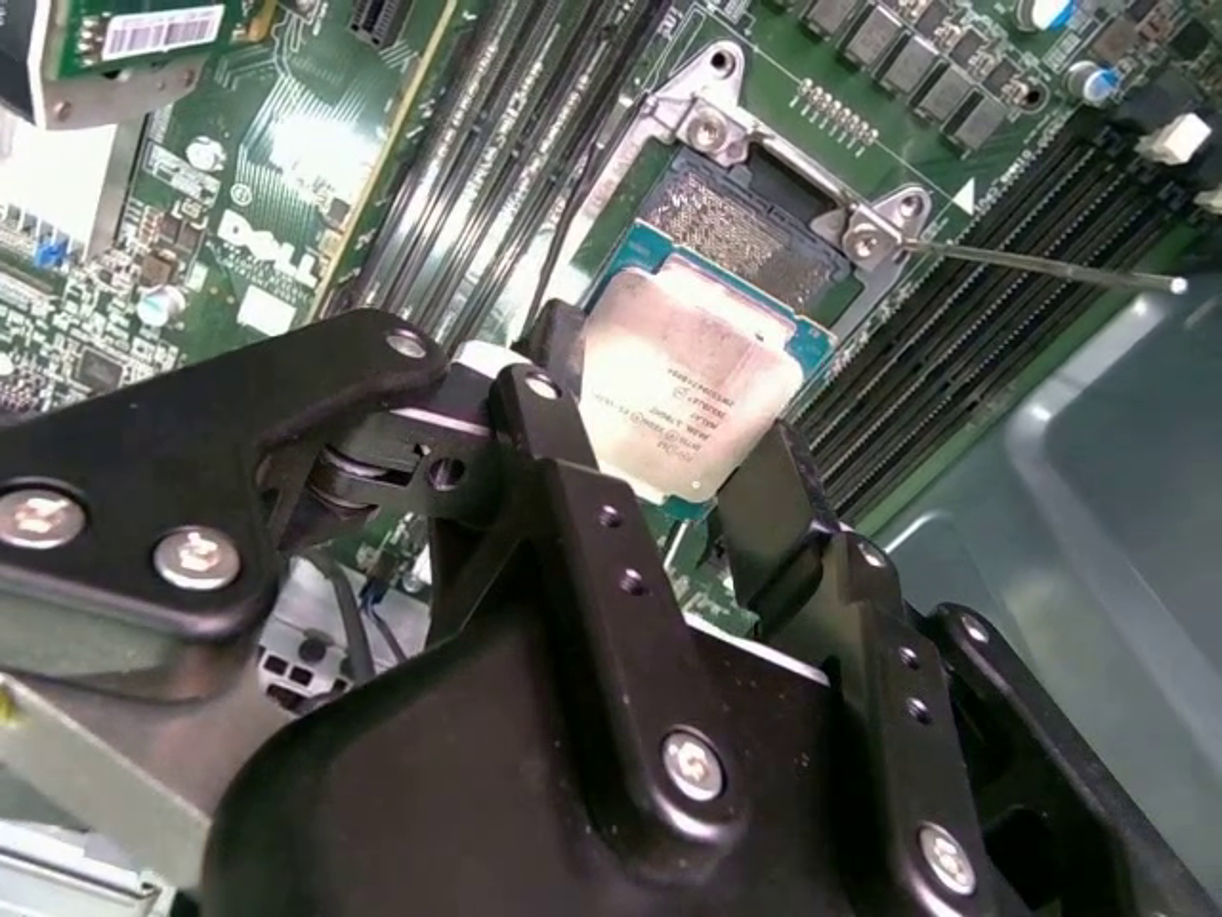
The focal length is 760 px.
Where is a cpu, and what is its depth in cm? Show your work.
Position in the image: (692, 373)
Edge pixels: (587, 323), (765, 430)
Apparent size = √((765 - 587)² + (430 - 323)²) = 208 px
Real size ≈ 4.3 cm
Depth = focal length · real size / apparent size = 760 · 4.3 / 208 = 15.7 cm
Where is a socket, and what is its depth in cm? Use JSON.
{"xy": [734, 214], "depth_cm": 18.0}
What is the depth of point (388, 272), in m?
0.19
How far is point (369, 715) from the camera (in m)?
0.06
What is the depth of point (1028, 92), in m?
0.17
